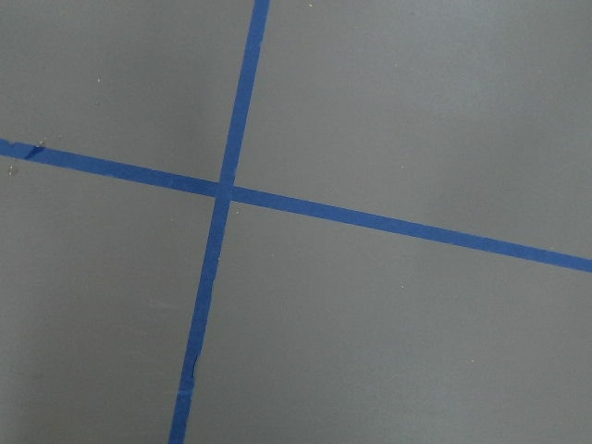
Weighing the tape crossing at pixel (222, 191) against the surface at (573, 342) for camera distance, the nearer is the tape crossing at pixel (222, 191).
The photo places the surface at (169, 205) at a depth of 0.281 m.
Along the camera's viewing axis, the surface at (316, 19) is 0.293 m out.
